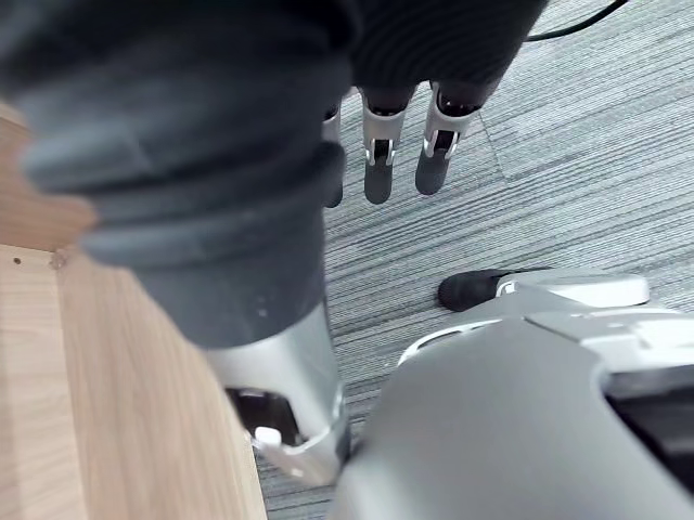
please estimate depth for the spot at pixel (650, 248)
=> About 50.1 cm.
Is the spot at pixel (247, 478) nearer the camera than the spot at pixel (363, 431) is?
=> No.
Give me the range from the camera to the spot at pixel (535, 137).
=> About 56.2 cm.
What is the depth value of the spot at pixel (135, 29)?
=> About 4.0 cm.
